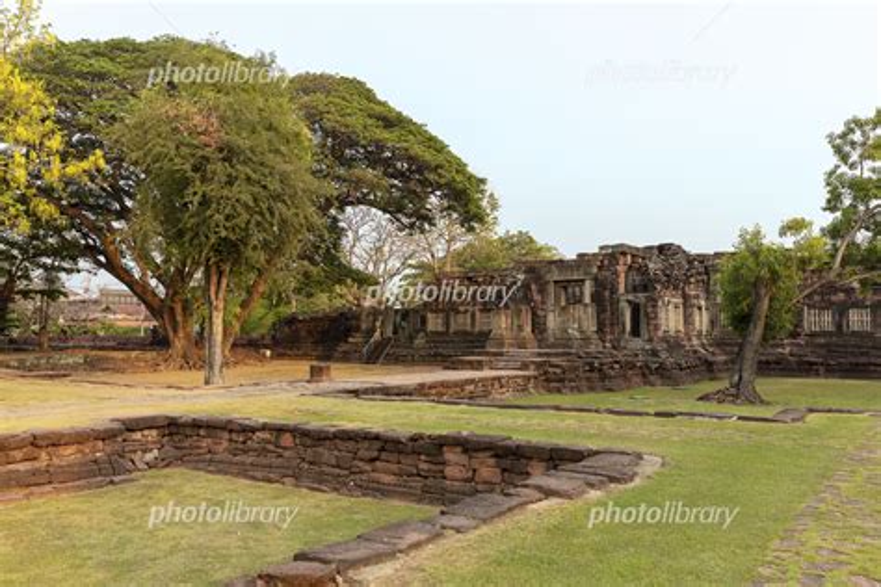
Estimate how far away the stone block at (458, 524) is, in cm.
505.5
